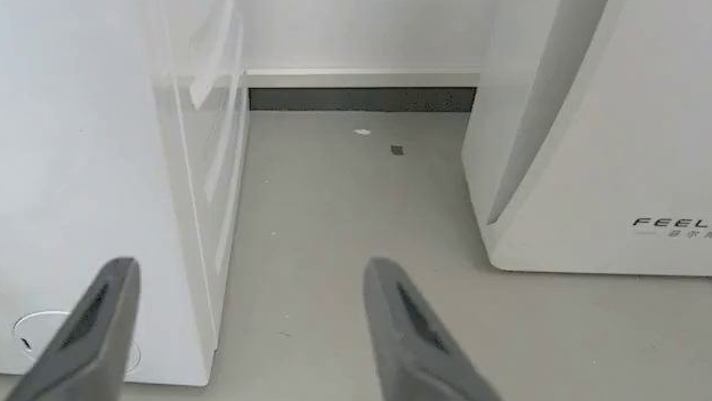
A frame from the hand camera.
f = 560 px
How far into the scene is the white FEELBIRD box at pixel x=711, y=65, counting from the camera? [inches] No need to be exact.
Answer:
19
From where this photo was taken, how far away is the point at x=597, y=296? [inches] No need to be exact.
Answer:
27
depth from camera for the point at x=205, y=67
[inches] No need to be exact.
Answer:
18
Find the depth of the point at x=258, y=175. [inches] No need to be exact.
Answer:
32
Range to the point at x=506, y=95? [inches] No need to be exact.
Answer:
25
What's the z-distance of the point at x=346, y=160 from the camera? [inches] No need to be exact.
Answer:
33
